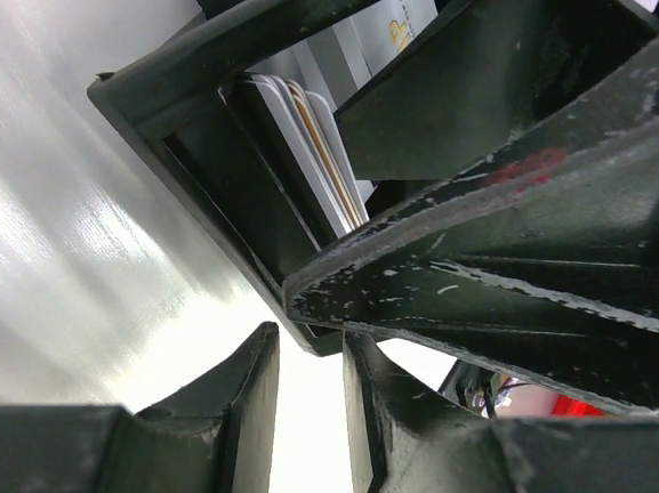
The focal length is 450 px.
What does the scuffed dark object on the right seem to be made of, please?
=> Dark plastic, it seems
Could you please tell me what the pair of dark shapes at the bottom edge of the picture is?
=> The gripper's fingers
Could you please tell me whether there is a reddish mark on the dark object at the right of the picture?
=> Yes, there is a reddish mark on it.
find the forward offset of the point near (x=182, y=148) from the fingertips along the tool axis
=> Roughly 1.0 cm ahead of the tips.
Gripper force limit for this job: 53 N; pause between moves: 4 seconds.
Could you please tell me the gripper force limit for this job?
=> The gripper force limit is 53 N.
